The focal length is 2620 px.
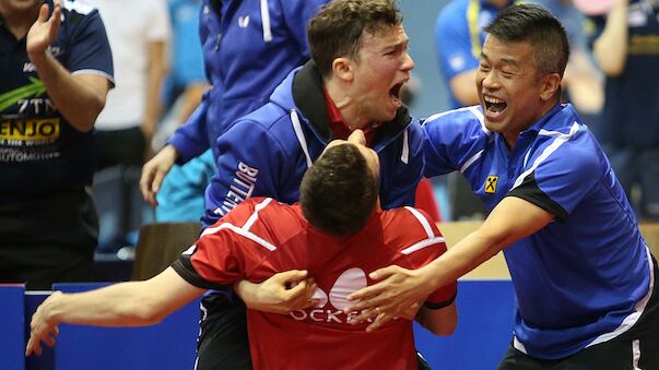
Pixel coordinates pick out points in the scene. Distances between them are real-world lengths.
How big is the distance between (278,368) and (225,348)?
0.40 metres

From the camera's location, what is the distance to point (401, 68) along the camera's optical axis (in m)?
7.87

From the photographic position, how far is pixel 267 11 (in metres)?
9.38

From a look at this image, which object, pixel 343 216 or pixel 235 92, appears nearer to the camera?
pixel 343 216

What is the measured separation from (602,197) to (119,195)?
8593 mm

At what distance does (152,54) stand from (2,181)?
504 cm

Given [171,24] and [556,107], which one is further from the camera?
[171,24]

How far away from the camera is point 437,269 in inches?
280

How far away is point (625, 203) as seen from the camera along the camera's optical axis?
8.15 metres

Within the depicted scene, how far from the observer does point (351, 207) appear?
6.90 m

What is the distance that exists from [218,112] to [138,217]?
21.2ft

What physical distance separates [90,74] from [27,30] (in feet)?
0.96

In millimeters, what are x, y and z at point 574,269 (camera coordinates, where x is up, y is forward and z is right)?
(-257, 7996, 746)

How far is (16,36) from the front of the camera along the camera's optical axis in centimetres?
999

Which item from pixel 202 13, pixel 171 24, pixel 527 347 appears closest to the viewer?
pixel 527 347

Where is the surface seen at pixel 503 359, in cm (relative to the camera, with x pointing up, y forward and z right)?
(-57, 855, 57)

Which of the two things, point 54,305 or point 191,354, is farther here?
point 191,354

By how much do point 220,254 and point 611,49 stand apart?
836 centimetres

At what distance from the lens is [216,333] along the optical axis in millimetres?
7812

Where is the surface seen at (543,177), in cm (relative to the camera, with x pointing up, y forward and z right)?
(2, 753, 62)

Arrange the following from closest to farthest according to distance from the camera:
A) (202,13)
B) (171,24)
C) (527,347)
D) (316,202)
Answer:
(316,202) → (527,347) → (202,13) → (171,24)

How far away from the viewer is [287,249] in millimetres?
7117

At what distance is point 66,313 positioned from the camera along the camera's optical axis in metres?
7.16
